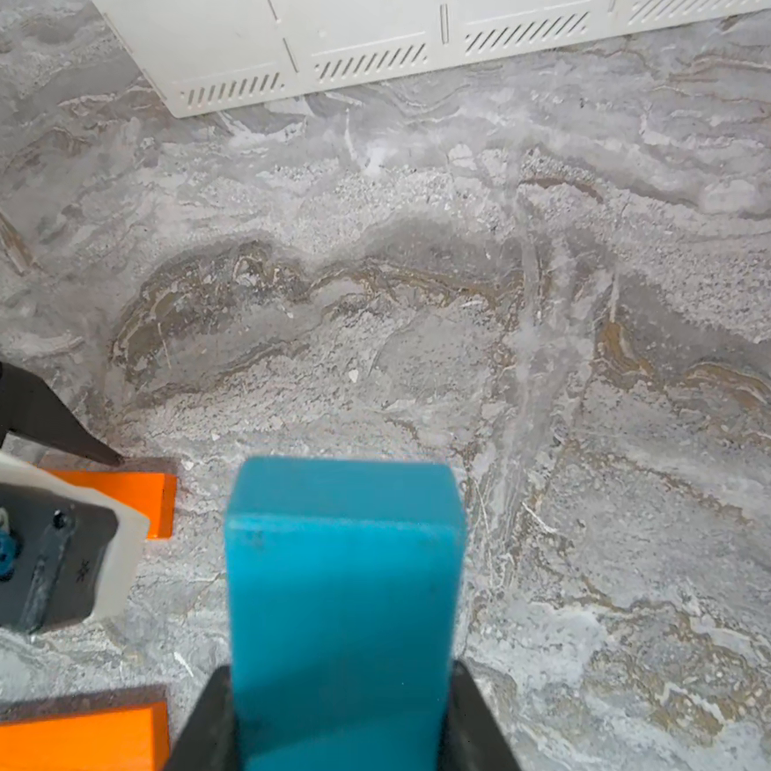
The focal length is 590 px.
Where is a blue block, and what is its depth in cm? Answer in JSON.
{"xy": [342, 536], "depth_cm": 7.0}
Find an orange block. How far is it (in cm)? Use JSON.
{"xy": [78, 752], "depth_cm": 26.8}
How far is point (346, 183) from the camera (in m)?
0.327
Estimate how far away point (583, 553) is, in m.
0.254
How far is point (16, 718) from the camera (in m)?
0.292
